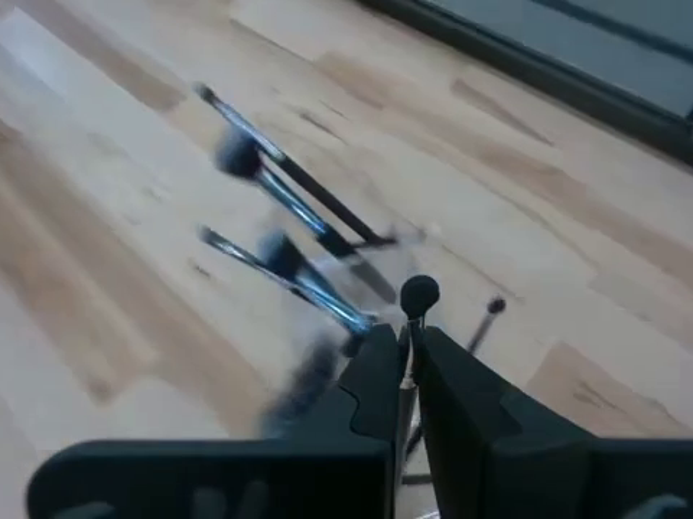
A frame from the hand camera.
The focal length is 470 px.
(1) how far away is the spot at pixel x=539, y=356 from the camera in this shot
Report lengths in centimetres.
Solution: Estimated at 28.1 cm.
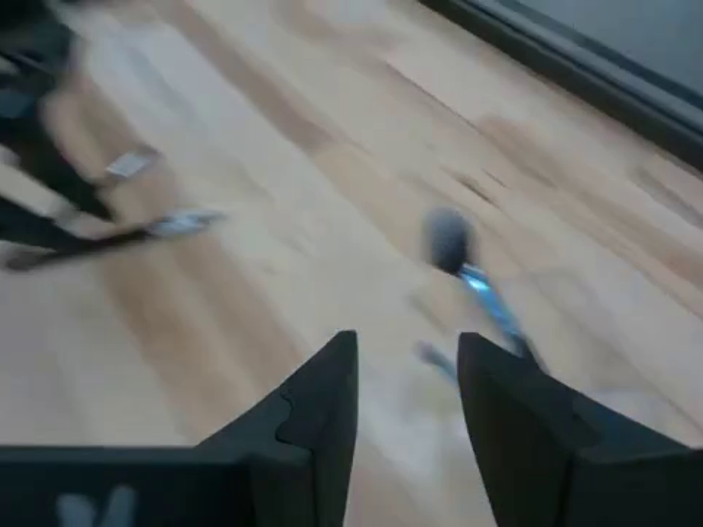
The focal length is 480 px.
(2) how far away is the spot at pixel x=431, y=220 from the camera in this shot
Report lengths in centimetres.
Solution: Estimated at 33.9 cm.
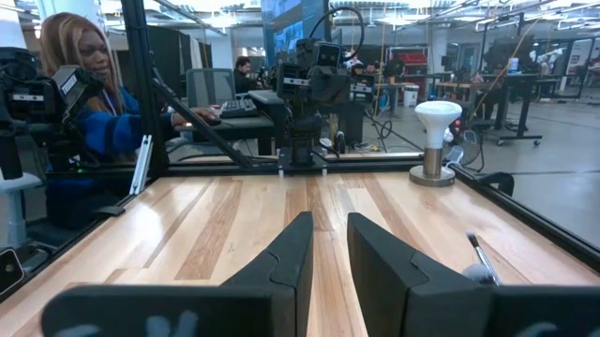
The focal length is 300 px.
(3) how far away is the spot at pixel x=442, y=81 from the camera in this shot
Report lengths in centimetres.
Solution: Estimated at 392.3 cm.
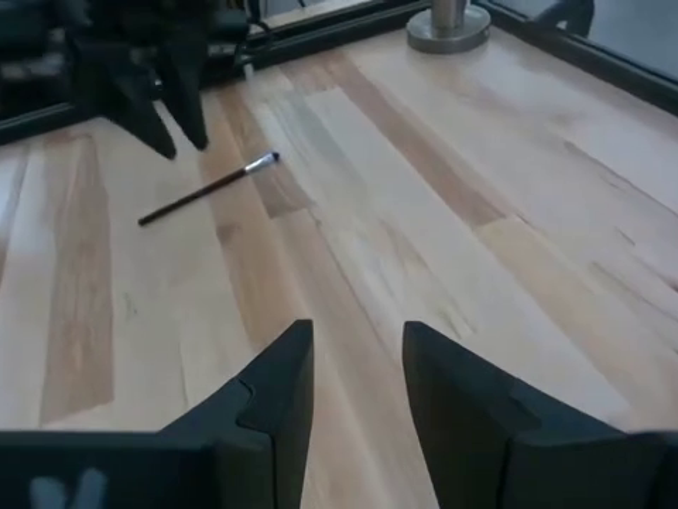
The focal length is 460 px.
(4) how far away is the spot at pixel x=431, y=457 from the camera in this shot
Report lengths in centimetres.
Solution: Estimated at 8.8 cm.
